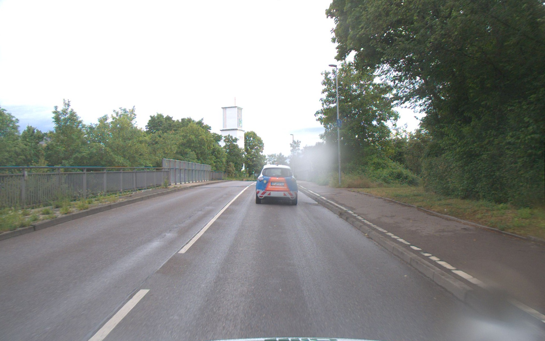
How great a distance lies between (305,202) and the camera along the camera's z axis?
19783 millimetres

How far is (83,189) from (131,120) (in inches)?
1394

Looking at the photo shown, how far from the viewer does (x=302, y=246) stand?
8.77 meters

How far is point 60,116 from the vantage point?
44.2 metres

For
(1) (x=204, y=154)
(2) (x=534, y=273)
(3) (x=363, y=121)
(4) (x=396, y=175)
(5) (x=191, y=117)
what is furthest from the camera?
(5) (x=191, y=117)

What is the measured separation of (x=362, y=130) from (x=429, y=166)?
80.7 ft

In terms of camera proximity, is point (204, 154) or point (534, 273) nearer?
point (534, 273)

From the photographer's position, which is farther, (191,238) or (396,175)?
(396,175)

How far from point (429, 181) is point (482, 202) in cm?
591

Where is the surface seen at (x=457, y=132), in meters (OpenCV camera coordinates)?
(6.91, -1.28, 17.51)

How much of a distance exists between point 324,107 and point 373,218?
31.2 m

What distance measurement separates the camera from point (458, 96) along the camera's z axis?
17.2 m

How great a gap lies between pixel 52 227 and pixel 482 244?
31.0 feet

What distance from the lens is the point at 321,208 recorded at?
16.9m

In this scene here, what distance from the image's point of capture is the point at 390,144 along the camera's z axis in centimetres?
4146

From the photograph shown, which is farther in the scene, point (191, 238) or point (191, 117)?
point (191, 117)

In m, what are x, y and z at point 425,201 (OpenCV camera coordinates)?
(4.88, 1.07, 15.07)

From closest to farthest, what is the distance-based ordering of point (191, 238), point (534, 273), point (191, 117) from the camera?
1. point (534, 273)
2. point (191, 238)
3. point (191, 117)

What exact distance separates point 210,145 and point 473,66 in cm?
5581

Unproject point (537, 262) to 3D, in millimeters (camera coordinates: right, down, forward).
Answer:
(3666, 1264, 6453)

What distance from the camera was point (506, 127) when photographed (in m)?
13.4

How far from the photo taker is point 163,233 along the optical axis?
1020cm

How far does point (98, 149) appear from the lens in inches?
1816
